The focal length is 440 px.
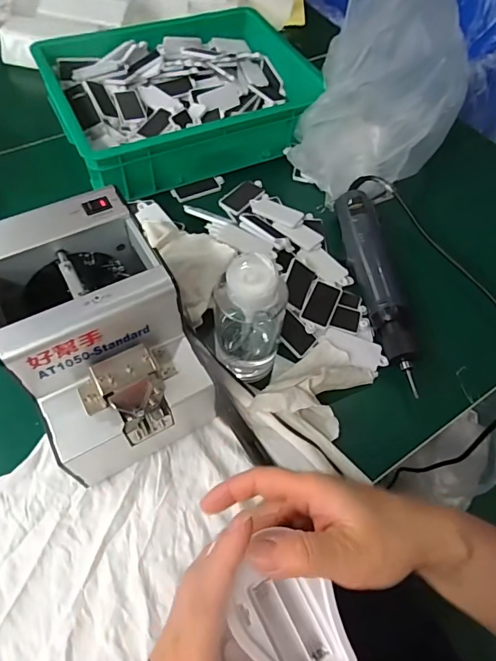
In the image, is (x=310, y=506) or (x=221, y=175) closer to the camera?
(x=310, y=506)

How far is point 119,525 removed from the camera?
0.37 m

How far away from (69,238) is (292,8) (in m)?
0.70

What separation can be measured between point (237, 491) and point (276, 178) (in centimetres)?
43.5

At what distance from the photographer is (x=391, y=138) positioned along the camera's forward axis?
0.53 m

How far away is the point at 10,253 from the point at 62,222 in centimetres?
4.5

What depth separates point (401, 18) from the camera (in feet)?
1.45

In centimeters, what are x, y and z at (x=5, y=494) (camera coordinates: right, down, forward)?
(-20.2, 13.7, 37.4)

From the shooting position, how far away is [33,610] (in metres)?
0.33

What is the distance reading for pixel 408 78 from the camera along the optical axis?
0.47 meters

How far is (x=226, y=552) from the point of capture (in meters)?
0.23

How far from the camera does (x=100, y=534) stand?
0.36 metres

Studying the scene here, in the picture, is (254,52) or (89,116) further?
(254,52)

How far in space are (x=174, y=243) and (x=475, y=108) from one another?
2.178ft

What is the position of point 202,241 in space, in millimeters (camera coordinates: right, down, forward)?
(-47, -94, 461)

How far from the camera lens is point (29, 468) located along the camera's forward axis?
38.3 centimetres

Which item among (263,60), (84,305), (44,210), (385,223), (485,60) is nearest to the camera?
(84,305)

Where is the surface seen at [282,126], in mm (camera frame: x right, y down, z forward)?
(46, -267, 568)

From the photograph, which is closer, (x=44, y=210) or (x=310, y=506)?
(x=310, y=506)

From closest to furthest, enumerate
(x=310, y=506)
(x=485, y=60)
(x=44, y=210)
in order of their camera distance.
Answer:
1. (x=310, y=506)
2. (x=44, y=210)
3. (x=485, y=60)

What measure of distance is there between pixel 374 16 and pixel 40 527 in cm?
57.9

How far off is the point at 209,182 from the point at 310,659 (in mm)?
511

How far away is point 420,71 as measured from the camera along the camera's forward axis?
1.522 feet
